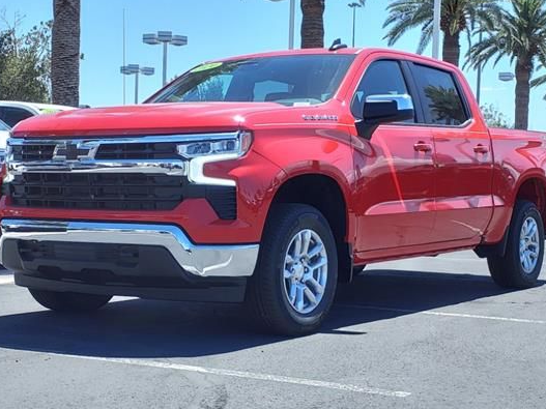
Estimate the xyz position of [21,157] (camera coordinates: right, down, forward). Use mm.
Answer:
(-1678, -311, 6053)

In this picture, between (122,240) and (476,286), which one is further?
(476,286)

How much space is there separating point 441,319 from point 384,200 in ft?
3.41

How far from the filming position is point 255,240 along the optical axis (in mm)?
5532

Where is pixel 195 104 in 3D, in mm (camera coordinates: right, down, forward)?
(-529, -684, 6194)

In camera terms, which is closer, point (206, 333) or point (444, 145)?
point (206, 333)

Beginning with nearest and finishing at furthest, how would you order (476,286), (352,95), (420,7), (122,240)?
(122,240) → (352,95) → (476,286) → (420,7)

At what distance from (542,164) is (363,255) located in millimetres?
3126

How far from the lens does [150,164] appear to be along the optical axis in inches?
215

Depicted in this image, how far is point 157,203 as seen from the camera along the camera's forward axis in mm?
5441

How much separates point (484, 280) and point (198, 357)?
4.88 m

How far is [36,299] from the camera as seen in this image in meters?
6.84

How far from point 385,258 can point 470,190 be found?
129 cm

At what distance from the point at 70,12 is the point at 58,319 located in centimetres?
1258

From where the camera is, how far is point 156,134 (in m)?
5.47

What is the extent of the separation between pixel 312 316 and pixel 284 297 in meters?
0.37

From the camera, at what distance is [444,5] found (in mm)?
33126

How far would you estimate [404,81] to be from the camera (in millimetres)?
7299

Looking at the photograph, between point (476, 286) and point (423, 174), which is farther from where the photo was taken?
point (476, 286)

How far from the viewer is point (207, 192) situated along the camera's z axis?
17.6 feet

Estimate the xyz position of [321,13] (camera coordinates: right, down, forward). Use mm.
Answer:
(1339, -5243, 25055)

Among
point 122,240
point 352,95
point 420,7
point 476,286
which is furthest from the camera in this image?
point 420,7

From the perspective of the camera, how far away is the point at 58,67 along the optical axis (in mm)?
18866
